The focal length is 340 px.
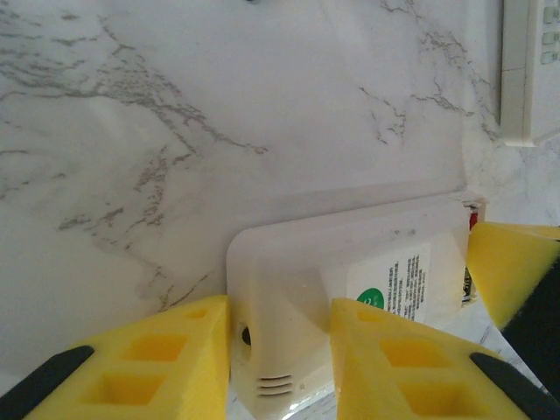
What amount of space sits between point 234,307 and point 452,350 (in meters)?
0.052

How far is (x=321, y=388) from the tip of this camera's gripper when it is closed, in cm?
2.4

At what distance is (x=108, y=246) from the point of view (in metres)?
0.076

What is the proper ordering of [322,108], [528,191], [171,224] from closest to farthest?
1. [171,224]
2. [322,108]
3. [528,191]

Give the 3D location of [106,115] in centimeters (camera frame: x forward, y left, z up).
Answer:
(7.2, 3.6, 2.0)

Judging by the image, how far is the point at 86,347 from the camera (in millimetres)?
65

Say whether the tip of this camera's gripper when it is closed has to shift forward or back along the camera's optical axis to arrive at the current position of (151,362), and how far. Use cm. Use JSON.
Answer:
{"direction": "back", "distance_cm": 3.5}

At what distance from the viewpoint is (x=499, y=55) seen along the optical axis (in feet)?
0.523

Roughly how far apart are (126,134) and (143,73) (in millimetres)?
14

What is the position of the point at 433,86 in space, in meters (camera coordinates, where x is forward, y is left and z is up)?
(0.134, -0.061, 0.048)

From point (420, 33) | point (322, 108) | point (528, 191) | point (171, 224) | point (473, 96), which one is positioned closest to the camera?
point (171, 224)

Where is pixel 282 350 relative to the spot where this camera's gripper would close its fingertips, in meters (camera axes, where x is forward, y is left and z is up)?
(-0.010, 0.000, -0.006)

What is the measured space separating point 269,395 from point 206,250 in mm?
40

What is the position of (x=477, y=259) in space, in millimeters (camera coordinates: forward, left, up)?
(132, -77, -20)

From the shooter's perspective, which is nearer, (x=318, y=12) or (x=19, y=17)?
(x=19, y=17)

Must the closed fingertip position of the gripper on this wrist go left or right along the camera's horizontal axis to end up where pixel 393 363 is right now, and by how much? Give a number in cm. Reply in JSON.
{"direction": "right", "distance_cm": 2.3}

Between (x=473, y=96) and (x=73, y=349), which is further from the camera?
(x=473, y=96)

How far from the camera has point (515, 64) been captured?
152 millimetres

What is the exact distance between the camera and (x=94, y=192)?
0.239ft

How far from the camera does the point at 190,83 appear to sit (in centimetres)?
8.1

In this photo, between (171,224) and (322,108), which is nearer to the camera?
(171,224)

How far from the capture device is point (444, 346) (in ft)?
0.218

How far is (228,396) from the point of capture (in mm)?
101

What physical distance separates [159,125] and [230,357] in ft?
0.210

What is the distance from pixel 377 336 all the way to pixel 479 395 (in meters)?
0.020

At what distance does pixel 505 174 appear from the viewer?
7.21 inches
